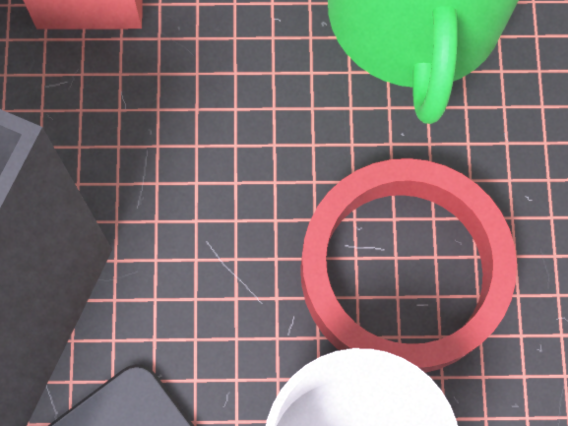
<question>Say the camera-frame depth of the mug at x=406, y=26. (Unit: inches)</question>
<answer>About 18.6 in.</answer>
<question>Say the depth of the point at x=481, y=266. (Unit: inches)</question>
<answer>About 20.1 in.</answer>
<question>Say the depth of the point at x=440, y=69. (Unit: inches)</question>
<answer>About 17.5 in.</answer>
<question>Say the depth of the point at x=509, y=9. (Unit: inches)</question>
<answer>About 18.9 in.</answer>
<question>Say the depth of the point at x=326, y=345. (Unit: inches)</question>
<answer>About 19.6 in.</answer>
